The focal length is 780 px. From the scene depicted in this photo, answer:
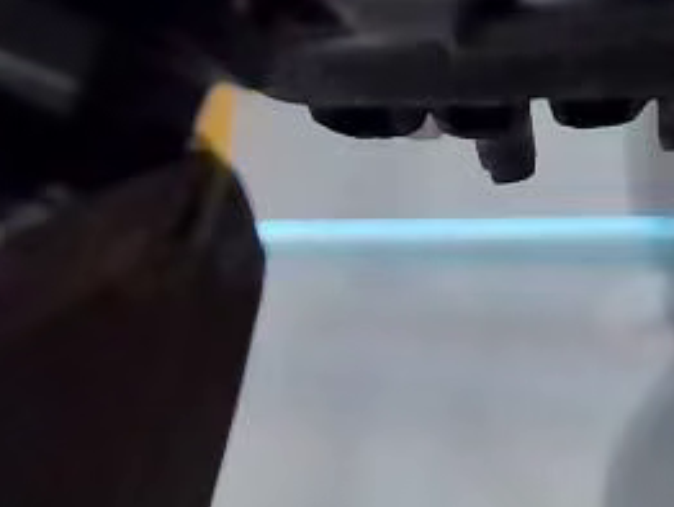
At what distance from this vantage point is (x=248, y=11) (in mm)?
61

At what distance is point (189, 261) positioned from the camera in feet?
0.23

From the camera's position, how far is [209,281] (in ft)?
0.24

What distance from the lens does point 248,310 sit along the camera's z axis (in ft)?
0.27

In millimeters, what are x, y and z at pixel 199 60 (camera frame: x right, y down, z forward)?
(-11, -15, 66)

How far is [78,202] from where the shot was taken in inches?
2.23

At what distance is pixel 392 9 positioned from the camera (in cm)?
6.0

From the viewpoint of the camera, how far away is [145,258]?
6.4cm

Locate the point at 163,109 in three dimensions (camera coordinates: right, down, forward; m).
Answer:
(-0.013, -0.011, 0.064)

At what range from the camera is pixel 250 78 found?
7.2 cm

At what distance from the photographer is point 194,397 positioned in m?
0.08
